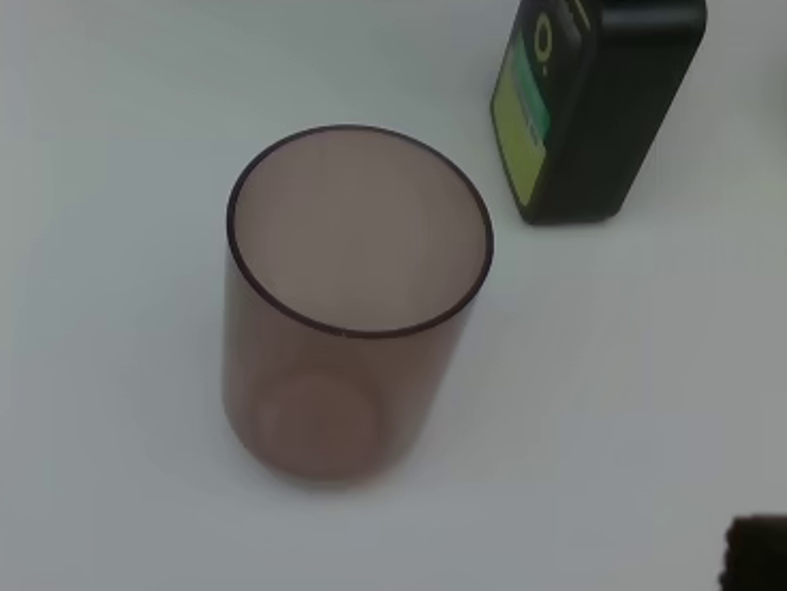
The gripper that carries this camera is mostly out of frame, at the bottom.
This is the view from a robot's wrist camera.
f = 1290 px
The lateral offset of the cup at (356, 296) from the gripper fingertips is 30 millimeters right.
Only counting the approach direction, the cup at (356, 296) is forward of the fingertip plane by 261 millimeters.
